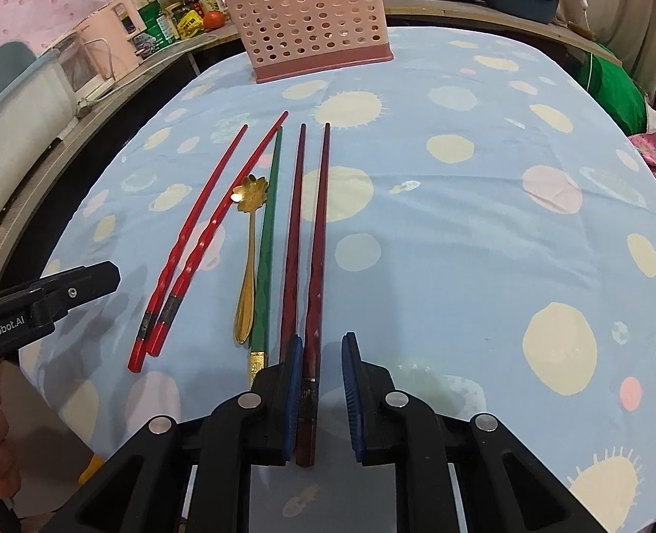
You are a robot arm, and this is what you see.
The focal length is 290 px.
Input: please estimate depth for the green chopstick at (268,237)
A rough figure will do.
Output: 17 centimeters
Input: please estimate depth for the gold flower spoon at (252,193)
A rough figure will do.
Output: 19 centimeters
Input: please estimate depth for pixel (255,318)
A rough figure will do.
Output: 15 centimeters
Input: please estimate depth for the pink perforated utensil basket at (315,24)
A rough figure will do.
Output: 26 centimeters
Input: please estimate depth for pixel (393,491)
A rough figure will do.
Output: 9 centimeters
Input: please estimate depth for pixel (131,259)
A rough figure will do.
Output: 20 centimeters
